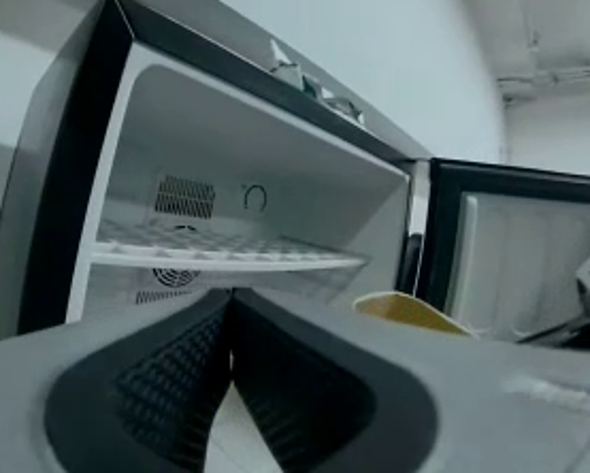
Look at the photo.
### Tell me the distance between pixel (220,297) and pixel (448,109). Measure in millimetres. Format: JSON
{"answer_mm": 1764}

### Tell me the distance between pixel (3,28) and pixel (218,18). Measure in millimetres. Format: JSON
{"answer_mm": 381}

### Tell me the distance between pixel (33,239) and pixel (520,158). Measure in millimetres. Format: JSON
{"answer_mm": 5168}

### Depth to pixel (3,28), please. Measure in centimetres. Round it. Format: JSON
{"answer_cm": 29}

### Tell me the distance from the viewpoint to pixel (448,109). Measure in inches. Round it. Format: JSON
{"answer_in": 60}

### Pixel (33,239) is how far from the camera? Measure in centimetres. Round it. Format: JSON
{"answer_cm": 12}

